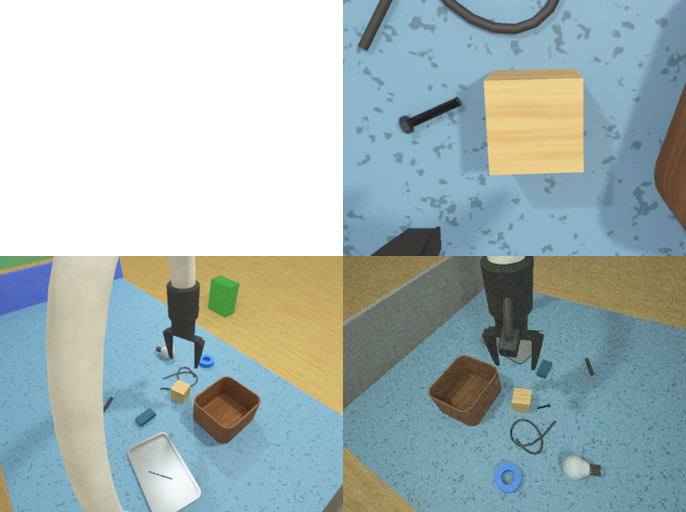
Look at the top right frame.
Q1. Checking alignment with the bolt at (x=427, y=115): does the arm go left or right?
A1. left

Q2. Compute the left/right, up/down and forward/back components of the move to the cube at (x=534, y=122), in the hand frame. Measure in inches.
A2. left: 0.5 inches, up: 0.3 inches and forward: 4.5 inches

Q3. Along the line the hand is pointing, how far ahead of the fingertips does the bolt at (x=427, y=115) lie, in inches?
A3. 6.1 inches

